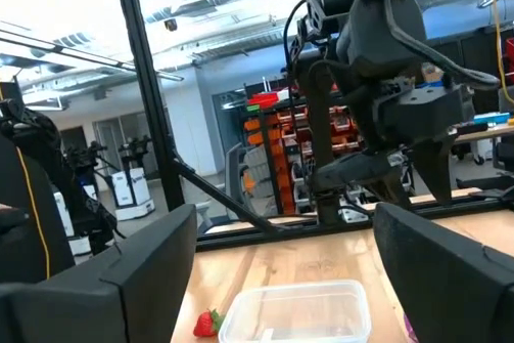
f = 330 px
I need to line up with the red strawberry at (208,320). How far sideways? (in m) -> left by 0.073 m
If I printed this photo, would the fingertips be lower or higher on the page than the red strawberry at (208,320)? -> higher
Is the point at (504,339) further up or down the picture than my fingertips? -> down
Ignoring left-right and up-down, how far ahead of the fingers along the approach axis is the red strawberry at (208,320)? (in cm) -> 26.2 cm
